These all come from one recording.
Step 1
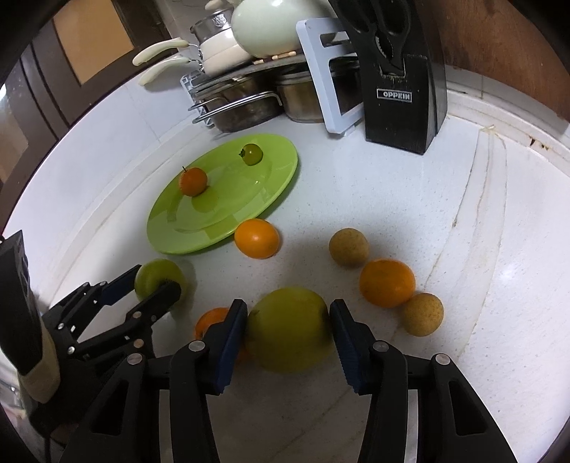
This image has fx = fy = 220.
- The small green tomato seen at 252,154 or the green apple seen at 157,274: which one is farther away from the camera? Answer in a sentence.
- Given the small green tomato seen at 252,154 and the green apple seen at 157,274, the farther one from the lens is the small green tomato.
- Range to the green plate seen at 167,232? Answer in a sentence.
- Along the camera's viewing axis, the green plate seen at 167,232 is 241 mm out.
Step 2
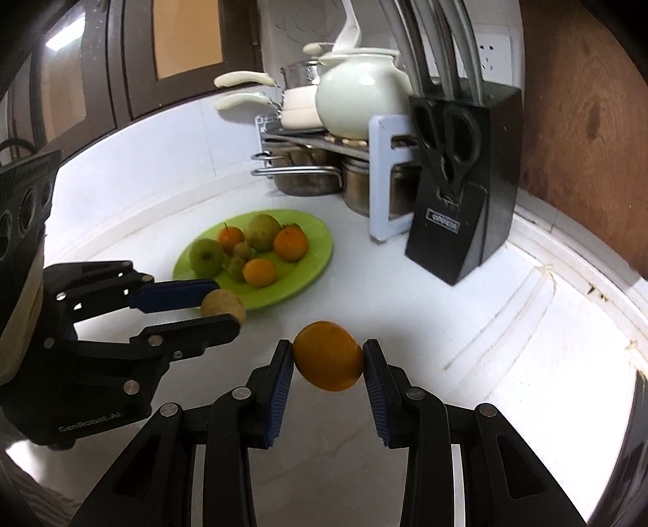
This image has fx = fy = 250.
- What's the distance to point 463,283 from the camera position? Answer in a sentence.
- Seen from the camera, point 463,283 lies at a depth of 268 mm.
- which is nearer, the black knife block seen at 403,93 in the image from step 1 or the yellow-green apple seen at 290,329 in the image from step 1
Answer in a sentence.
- The nearer to the camera, of the black knife block seen at 403,93 in the image from step 1 and the yellow-green apple seen at 290,329 in the image from step 1, is the yellow-green apple.
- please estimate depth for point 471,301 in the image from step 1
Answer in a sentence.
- From the lens, point 471,301 in the image from step 1 is about 110 mm away.
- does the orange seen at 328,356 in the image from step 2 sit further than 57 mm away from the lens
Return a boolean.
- true
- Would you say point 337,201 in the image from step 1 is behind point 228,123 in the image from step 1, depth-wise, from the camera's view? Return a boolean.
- false
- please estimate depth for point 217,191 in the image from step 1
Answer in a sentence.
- The distance from the camera to point 217,191 in the image from step 1 is 272 mm.
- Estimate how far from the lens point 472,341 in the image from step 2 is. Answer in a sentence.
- Along the camera's viewing axis, point 472,341 in the image from step 2 is 209 mm out.
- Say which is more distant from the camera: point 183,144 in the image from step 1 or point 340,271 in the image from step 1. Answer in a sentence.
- Comparing how far point 183,144 in the image from step 1 and point 340,271 in the image from step 1 are from the camera, the farther is point 183,144 in the image from step 1.
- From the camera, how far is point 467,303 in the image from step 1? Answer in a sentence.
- Seen from the camera, point 467,303 in the image from step 1 lies at a depth of 111 mm.
